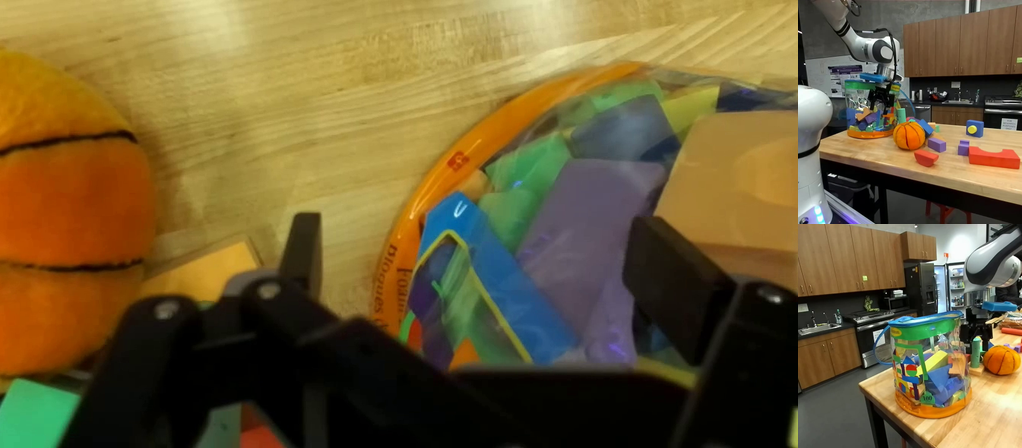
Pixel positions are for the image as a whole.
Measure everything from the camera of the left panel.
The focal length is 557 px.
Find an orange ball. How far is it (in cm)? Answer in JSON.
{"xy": [15, 205], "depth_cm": 17.7}
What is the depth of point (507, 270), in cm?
20.0
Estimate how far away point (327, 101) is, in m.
0.29
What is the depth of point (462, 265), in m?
0.23
